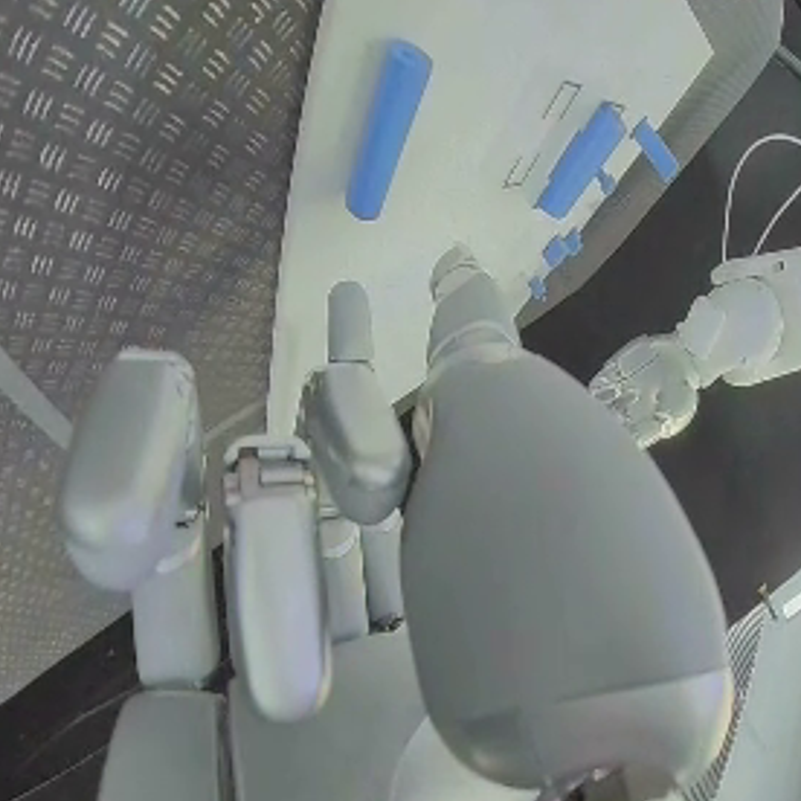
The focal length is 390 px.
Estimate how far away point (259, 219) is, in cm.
12.8
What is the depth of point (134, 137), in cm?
7.5
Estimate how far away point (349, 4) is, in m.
0.085
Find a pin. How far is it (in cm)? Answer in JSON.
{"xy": [390, 129], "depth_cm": 11.2}
